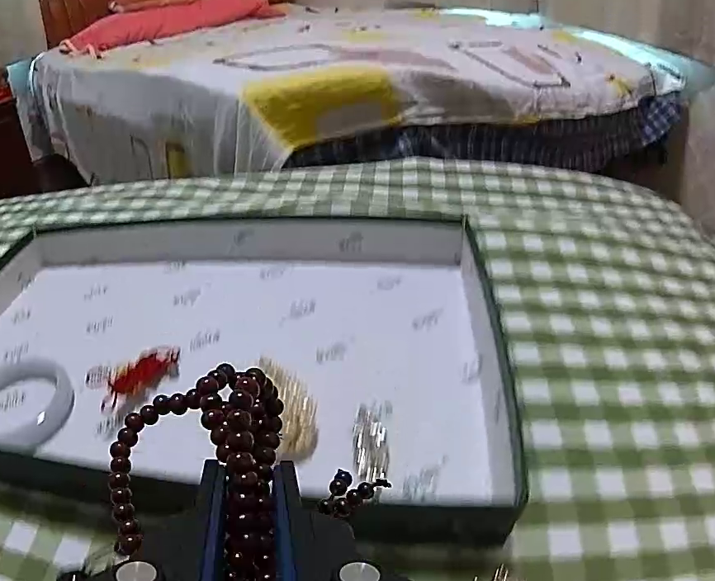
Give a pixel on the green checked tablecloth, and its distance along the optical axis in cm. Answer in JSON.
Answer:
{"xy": [663, 439], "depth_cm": 22.0}

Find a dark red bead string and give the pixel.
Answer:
(242,414)

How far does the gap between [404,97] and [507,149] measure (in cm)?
28.2

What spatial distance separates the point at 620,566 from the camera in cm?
16.6

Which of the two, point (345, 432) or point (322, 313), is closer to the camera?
point (345, 432)

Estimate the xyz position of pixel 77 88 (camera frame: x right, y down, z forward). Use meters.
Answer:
(-0.763, -0.610, 1.220)

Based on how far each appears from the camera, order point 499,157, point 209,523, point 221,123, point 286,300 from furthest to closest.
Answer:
point 499,157 > point 221,123 > point 286,300 > point 209,523

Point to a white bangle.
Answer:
[19,402]

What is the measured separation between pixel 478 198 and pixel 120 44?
1.862 metres

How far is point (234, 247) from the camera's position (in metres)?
0.346

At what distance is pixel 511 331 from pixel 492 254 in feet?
0.265

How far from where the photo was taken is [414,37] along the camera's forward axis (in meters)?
1.073

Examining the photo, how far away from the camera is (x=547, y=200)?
48.9 centimetres

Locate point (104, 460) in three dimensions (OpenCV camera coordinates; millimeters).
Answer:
(-116, 78, 205)

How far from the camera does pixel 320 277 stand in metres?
0.330

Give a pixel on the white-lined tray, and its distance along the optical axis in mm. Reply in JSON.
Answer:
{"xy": [506, 398], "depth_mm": 205}

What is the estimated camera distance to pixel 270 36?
3.693ft

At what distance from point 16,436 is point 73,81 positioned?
1417 mm

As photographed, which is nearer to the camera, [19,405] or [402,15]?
[19,405]

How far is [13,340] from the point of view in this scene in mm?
280

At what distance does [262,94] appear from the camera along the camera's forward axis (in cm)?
56.6
